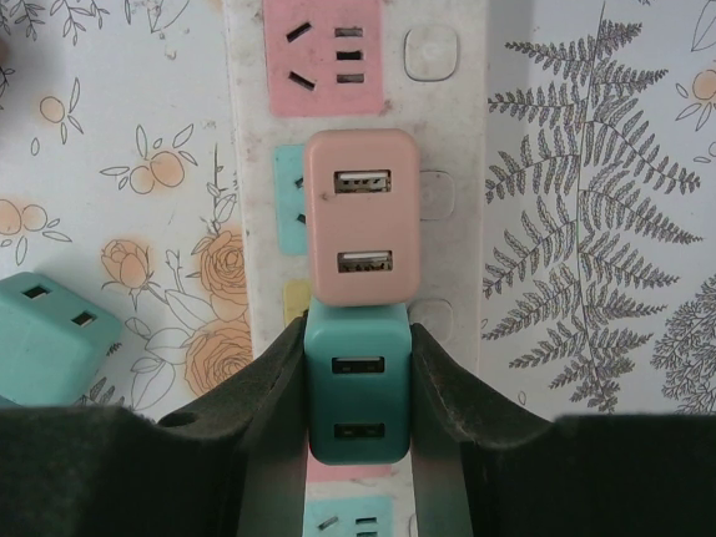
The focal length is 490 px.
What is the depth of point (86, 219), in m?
0.177
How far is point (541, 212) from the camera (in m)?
0.189
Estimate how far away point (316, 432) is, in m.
0.119
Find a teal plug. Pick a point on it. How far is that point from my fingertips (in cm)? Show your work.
Where the fingertips would meet: at (360, 334), depth ≈ 14.9 cm
Teal plug: at (357, 348), depth ≈ 11.5 cm
Forward = object depth − fingertip depth = 11.5 − 14.9 = -3.4 cm
Right of the fingertips ≈ 0.0 cm
Down from the fingertips ≈ -0.1 cm
Straight-line distance = √(forward² + right² + down²) = √((-3.4)² + 0.0² + (-0.1)²) = 3.4 cm
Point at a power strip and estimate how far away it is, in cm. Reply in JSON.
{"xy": [382, 51], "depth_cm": 14.3}
